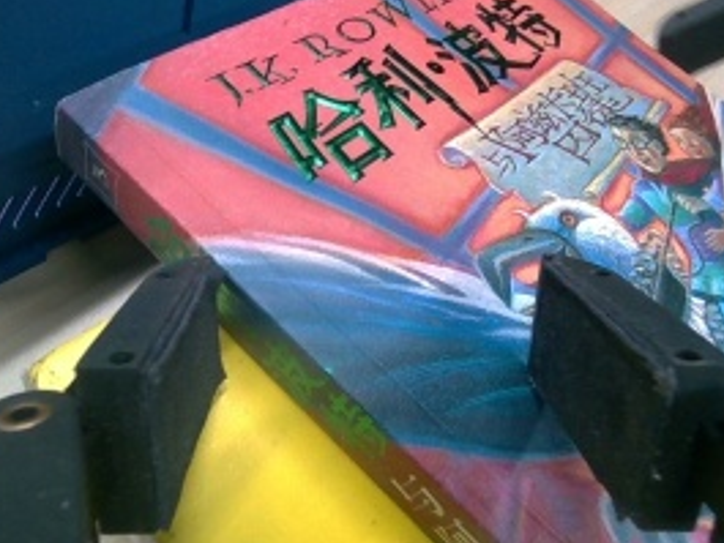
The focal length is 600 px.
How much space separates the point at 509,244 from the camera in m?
0.114

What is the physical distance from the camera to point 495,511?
83 millimetres

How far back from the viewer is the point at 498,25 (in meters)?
0.168

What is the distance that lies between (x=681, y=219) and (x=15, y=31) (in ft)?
0.506

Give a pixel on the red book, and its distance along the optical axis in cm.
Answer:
[452, 206], 11.5 cm

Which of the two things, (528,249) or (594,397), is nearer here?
(594,397)

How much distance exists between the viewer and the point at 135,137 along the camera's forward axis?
9.8 centimetres

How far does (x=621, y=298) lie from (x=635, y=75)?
4.97 inches

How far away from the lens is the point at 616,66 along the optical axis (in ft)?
0.588

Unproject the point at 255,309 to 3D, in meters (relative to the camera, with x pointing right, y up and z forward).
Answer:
(-0.017, -0.006, 0.090)

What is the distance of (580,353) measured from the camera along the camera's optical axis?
0.081 m

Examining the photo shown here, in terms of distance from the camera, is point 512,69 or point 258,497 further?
point 512,69

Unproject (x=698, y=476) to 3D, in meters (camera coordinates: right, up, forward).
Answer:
(0.036, -0.022, 0.067)

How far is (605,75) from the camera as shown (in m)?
0.175

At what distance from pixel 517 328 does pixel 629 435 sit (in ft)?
0.106

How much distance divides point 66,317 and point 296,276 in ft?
0.310

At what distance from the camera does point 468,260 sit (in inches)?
4.21

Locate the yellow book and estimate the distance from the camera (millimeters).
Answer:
[288, 508], 99 millimeters

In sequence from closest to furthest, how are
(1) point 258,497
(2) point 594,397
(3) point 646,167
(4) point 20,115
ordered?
(2) point 594,397 → (1) point 258,497 → (4) point 20,115 → (3) point 646,167
